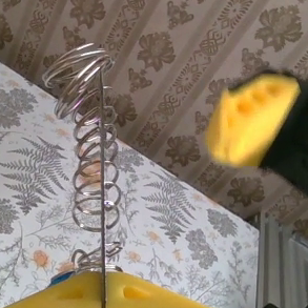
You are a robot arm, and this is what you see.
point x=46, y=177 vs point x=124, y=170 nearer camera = point x=46, y=177
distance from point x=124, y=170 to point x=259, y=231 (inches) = 10.7
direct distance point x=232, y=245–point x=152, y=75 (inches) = 12.5
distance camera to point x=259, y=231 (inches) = 30.3
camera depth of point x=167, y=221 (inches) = 25.9
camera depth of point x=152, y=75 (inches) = 28.6
